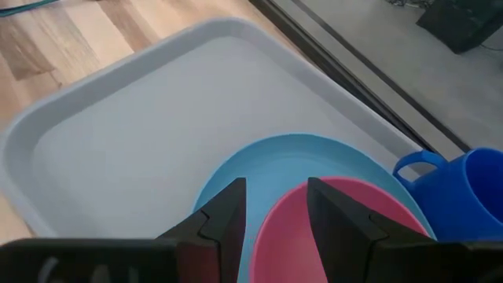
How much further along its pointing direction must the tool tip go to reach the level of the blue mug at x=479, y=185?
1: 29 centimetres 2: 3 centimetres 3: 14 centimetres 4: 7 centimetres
3: 14 centimetres

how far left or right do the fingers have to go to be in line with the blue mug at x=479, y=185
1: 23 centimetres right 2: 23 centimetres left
1: 23 centimetres right

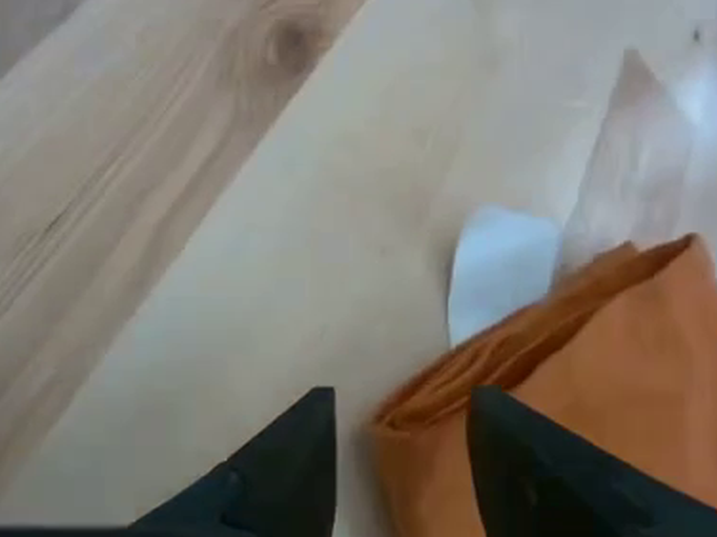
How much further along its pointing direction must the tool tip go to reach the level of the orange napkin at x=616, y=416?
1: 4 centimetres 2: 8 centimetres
1: 4 centimetres

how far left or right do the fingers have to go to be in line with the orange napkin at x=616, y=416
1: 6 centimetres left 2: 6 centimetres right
2: 6 centimetres right

